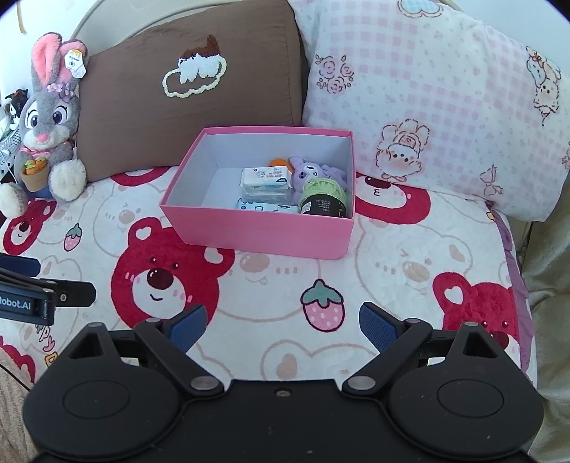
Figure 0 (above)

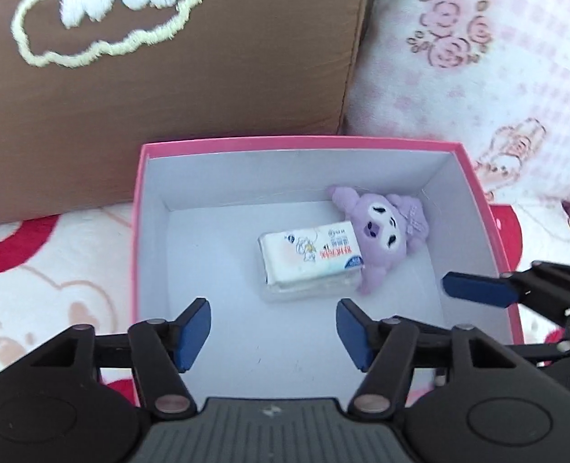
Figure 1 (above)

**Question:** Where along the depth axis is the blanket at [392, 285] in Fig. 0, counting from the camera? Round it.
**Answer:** roughly 39 centimetres

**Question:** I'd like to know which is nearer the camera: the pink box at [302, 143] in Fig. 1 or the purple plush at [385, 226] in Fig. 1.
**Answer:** the pink box

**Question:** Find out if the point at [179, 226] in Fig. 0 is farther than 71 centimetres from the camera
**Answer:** no

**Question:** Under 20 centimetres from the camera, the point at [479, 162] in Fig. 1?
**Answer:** no

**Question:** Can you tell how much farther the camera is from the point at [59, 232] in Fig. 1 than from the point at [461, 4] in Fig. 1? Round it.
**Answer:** roughly 10 centimetres

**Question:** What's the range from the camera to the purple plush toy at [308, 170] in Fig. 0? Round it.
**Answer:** roughly 48 centimetres

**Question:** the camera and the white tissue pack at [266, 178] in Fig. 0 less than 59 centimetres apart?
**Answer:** yes

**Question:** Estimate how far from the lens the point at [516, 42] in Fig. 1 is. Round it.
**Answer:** roughly 21 centimetres

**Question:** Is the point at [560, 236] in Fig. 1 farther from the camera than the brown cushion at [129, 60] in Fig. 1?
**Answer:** yes

